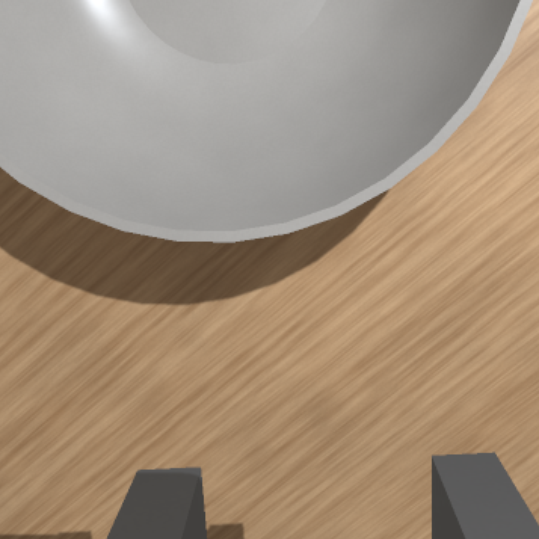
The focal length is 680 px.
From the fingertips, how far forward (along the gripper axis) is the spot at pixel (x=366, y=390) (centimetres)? About 13.9 centimetres.
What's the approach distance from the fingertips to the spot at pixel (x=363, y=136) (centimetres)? Roughly 10.8 centimetres ahead of the tips.
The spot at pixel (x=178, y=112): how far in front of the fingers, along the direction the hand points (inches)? The spot at pixel (x=178, y=112): 5.1 inches.
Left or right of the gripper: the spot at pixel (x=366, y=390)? Going by the photo, right.
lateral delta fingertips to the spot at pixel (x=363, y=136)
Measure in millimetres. I'd say 16 millimetres right.
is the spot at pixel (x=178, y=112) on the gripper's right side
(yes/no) no
